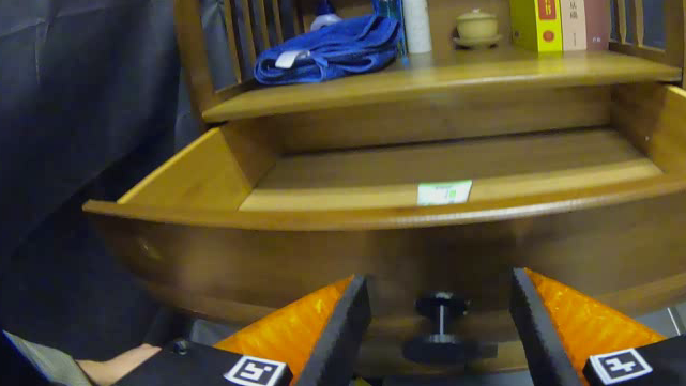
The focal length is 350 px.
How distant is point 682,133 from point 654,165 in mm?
77

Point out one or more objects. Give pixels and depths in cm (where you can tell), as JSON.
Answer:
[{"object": "small lidded cup", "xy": [478, 26], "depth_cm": 51.1}, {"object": "blue cloth", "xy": [329, 50], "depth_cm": 42.9}, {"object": "white pump bottle", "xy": [415, 12], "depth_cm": 55.1}, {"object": "wooden drawer", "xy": [496, 245], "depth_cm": 13.8}, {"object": "small white-green paper slip", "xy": [444, 191]}, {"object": "countertop", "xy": [441, 76], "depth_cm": 35.0}]

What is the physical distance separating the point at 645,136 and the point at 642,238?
11.71 inches

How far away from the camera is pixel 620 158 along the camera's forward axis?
32.3 cm

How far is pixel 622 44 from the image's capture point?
0.33 meters

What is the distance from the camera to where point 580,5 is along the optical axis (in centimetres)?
36.3

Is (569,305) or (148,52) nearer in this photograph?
(569,305)

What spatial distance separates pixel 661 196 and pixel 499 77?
0.806ft

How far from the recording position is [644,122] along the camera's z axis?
0.29 meters

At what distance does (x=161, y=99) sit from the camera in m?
0.87

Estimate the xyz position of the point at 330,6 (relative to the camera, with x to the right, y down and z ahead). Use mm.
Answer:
(-47, -404, 593)

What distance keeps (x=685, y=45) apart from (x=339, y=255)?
1.332 ft

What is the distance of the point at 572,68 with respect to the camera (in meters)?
0.30

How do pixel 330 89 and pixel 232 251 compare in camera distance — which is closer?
pixel 232 251

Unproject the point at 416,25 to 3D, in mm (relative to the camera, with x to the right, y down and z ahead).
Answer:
(122, -352, 565)

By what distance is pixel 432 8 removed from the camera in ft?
1.90

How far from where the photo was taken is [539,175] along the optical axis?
34.3 cm

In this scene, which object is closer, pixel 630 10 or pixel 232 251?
pixel 232 251
